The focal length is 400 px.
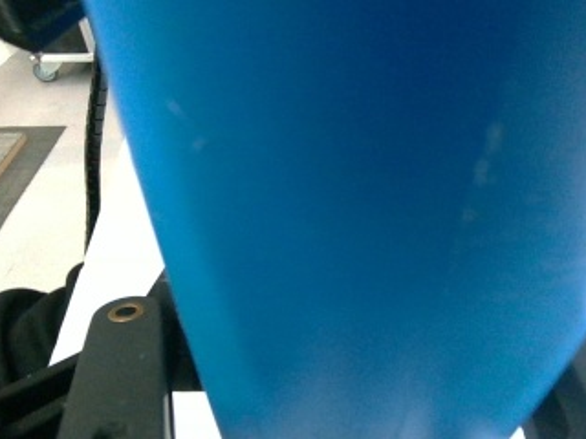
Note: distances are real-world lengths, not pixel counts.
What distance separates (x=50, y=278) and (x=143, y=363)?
1.148 meters

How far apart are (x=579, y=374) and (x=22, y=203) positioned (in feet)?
4.879

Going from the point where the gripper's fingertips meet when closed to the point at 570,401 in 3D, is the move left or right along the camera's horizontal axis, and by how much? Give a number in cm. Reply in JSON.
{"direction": "right", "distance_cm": 3.6}

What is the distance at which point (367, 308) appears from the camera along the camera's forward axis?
0.170 ft

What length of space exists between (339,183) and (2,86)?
235.0cm

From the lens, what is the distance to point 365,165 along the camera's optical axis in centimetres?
4.0

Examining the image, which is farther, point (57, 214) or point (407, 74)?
point (57, 214)

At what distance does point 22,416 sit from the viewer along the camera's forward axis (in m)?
0.067

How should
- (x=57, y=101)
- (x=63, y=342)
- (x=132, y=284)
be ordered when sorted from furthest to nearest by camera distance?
(x=57, y=101), (x=132, y=284), (x=63, y=342)

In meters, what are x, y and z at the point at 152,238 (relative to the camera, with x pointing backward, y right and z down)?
(-0.227, -0.080, 0.011)

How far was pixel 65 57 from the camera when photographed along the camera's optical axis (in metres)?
1.953

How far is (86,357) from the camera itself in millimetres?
65

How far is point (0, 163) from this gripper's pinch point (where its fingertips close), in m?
1.637

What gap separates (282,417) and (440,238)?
4.5cm

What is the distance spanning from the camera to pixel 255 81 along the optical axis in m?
0.035

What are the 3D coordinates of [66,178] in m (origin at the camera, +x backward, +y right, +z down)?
(-1.349, -0.775, -0.141)

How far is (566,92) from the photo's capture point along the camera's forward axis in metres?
0.036

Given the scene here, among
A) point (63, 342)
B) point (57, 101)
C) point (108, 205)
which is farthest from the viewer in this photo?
point (57, 101)

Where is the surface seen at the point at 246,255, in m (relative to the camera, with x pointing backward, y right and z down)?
(-0.048, -0.006, 0.004)

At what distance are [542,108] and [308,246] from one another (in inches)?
1.05

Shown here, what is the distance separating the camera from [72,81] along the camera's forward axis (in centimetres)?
190.2

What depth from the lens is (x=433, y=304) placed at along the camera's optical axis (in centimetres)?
5.1

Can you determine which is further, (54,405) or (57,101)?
(57,101)

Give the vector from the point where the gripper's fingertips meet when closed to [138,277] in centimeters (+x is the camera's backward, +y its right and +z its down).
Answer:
(-9.5, -8.9, 2.4)

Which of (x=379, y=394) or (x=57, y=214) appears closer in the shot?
(x=379, y=394)

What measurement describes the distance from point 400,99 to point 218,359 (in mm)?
49

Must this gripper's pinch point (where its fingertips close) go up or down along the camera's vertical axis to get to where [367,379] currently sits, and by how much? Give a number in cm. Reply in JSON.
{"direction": "down", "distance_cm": 1.8}
